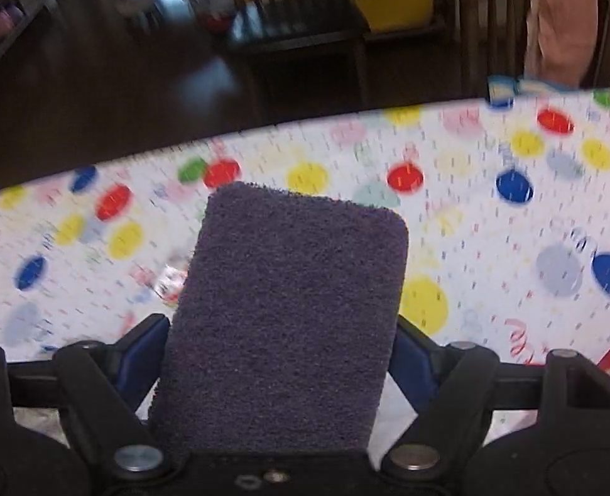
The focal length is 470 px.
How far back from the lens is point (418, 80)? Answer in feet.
About 5.4 feet

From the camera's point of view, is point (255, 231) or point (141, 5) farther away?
Point (141, 5)

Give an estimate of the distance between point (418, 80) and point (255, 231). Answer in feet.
About 5.5 feet

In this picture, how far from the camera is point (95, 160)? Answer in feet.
About 5.8 feet

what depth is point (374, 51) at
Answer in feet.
About 5.8 feet

